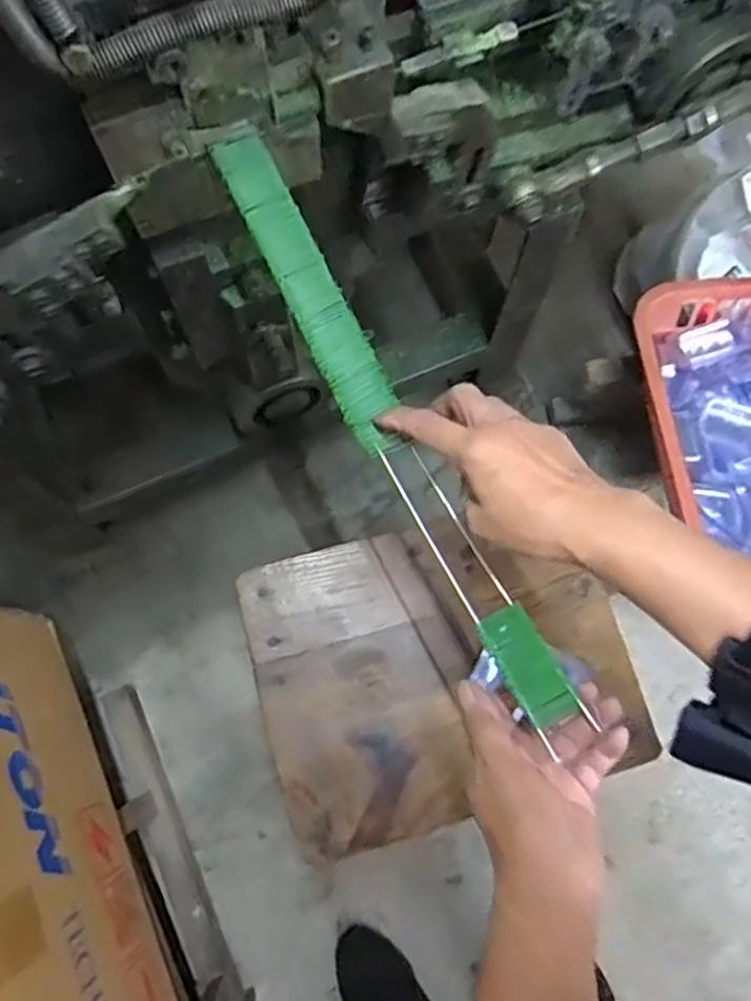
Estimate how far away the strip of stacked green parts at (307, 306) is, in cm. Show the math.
Edge pixels: (235, 139), (390, 448)
Actual span ≈ 23.3 cm
Span in the image = √((390 - 235)² + (448 - 139)²) = 346 px
Focal length ≈ 730 px
Depth = focal length × actual span / span in the image = 730 × 23.3 / 346 = 49.2 cm
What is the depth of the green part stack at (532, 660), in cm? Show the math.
Edge pixels: (480, 621), (566, 720)
Actual span ≈ 7.8 cm
Span in the image = √((566 - 480)² + (720 - 621)²) = 131 px
Depth = focal length × actual span / span in the image = 730 × 7.8 / 131 = 43.5 cm
